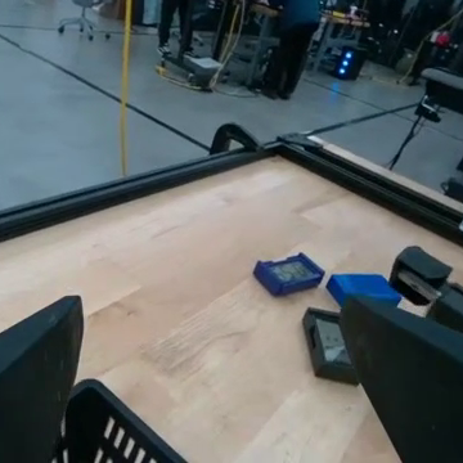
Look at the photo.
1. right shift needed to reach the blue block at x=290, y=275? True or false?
True.
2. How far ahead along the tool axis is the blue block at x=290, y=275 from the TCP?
About 25.9 centimetres.
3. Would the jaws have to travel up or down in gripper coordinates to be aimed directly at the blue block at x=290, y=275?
Down.
